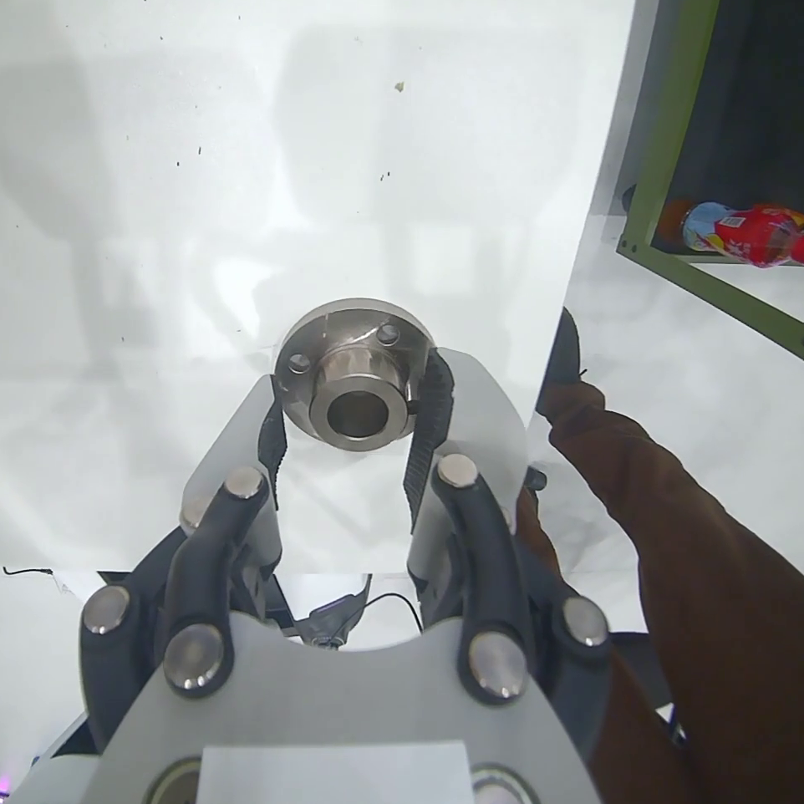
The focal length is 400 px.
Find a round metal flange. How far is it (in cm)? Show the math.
Location: (349, 368)
Opposite edges: (332, 444), (367, 299)
Size in pixels = √((367 − 332)² + (444 − 299)²) = 149 px
Actual size ≈ 4.6 cm
Distance = focal length × actual size / size in pixels = 400 × 4.6 / 149 = 12.3 cm
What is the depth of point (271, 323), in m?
0.130
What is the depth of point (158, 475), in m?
0.171
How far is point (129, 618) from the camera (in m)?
0.066
